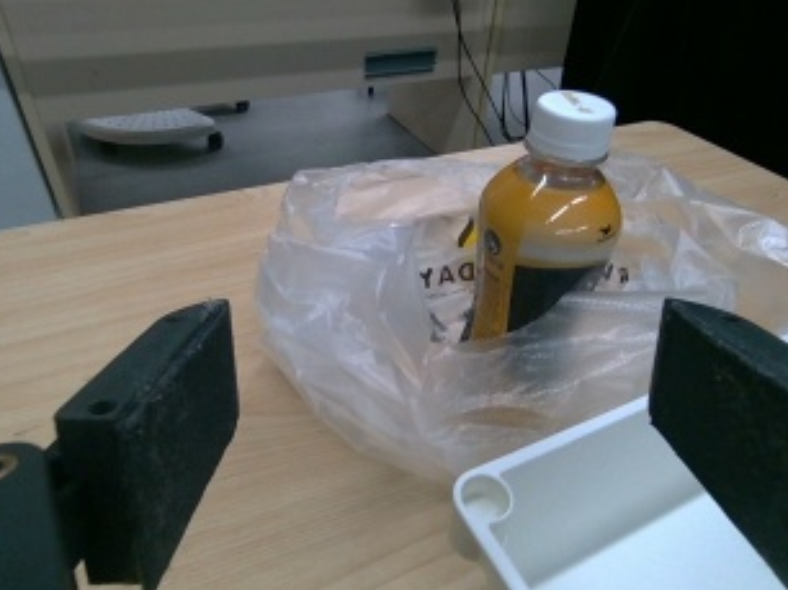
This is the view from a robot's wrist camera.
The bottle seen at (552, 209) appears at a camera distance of 21.2 centimeters.
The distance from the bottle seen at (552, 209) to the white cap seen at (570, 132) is 2.9 centimeters.
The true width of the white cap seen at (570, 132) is 2.8 centimeters.
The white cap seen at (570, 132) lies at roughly 20.1 centimeters from the camera.
